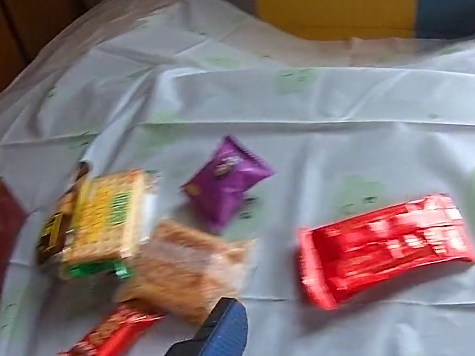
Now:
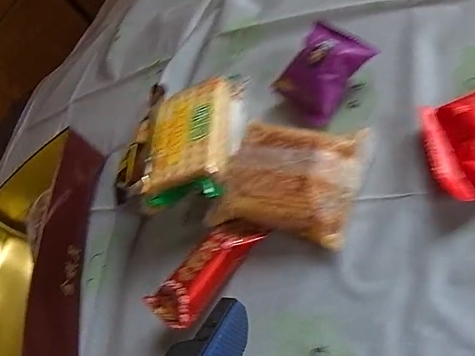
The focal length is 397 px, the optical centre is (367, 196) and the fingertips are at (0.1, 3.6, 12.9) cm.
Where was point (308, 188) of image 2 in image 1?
[201, 284]
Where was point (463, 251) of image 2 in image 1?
[321, 348]
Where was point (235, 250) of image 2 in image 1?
[137, 325]
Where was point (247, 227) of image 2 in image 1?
[147, 307]
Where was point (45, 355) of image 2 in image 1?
out of view
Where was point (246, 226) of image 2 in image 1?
[146, 306]
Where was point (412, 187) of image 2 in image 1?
[285, 294]
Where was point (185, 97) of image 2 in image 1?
[107, 182]
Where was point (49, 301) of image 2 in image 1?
out of view
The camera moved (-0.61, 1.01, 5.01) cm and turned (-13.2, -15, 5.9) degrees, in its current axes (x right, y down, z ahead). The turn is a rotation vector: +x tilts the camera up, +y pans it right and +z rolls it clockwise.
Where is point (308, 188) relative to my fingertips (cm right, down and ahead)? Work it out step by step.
In image 1: (201, 284)
Lens distortion: too large to triangulate
Estimated depth: about 20.5 cm
Right of the camera = (x - centre x) * depth / focal length = (308 - 367) * 20.5 / 397 = -3.0 cm
Down from the camera = (y - centre y) * depth / focal length = (188 - 196) * 20.5 / 397 = -0.4 cm
From the fingertips = (right, down, depth) - fingertips = (-3.0, -0.4, 20.5) - (0.1, 3.6, 12.9) = (-3.1, -4.0, 7.6) cm
Would the fingertips close on that exact spot? no
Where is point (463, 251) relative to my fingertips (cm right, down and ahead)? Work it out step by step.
In image 1: (321, 348)
Lens distortion: too large to triangulate
Estimated depth: about 18.6 cm
Right of the camera: about 4.6 cm
Down from the camera: about 2.7 cm
From the fingertips = (right, down, depth) - fingertips = (4.6, 2.7, 18.6) - (0.1, 3.6, 12.9) = (4.5, -0.9, 5.7) cm
Would the fingertips close on that exact spot? no
